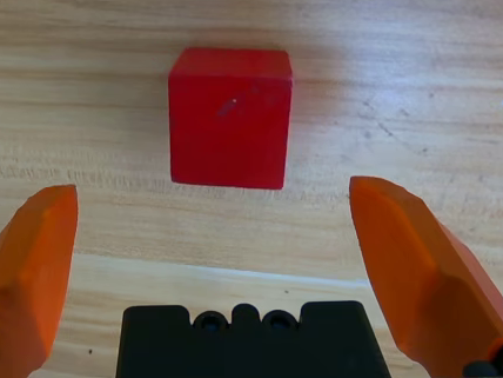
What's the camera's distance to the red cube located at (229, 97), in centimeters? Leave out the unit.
14.8
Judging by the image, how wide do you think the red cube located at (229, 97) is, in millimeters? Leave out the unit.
39
